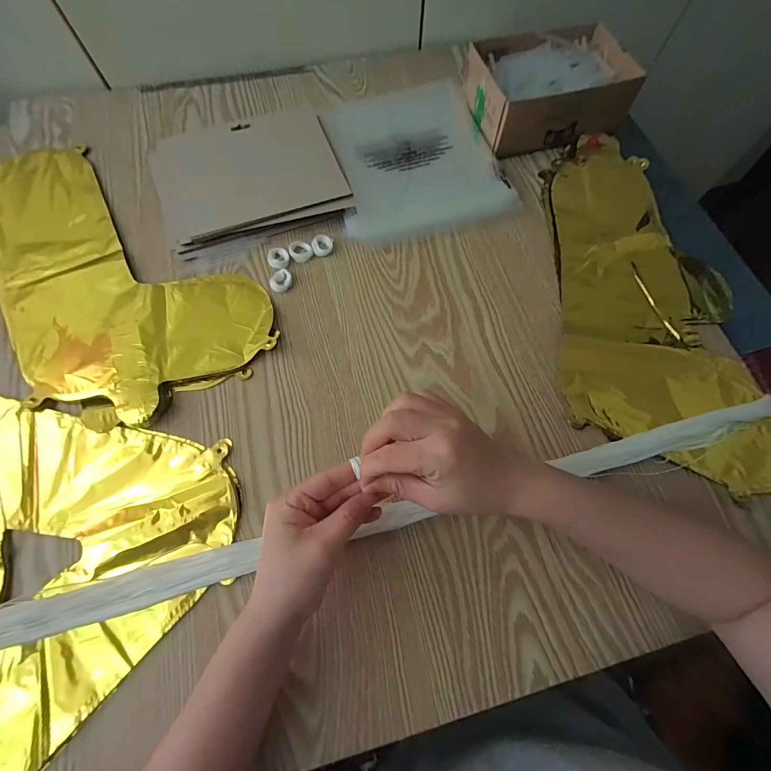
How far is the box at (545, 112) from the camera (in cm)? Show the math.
Endpoints: (467, 104), (644, 68)
Actual span ≈ 23.9 cm
Apparent span = √((644 − 467)² + (104 − 68)²) = 181 px
Focal length ≈ 370 px
Depth = focal length × actual span ÷ apparent span = 370 × 23.9 ÷ 181 = 48.9 cm
